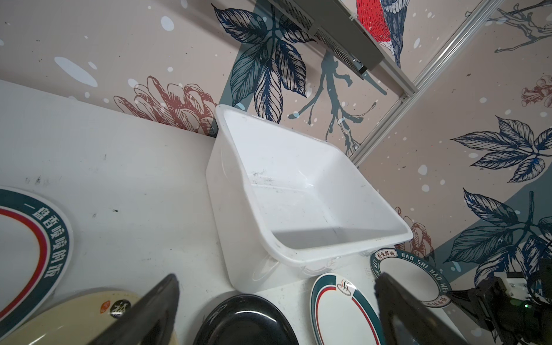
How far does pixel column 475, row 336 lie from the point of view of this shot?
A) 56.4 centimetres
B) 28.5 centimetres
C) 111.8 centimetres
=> A) 56.4 centimetres
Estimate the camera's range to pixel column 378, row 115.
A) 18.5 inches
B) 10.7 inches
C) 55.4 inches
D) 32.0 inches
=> D) 32.0 inches
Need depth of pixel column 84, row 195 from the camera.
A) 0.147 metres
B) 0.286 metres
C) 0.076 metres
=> B) 0.286 metres
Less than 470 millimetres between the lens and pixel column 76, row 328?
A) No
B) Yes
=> B) Yes
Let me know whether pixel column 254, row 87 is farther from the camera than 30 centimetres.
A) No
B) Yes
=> B) Yes
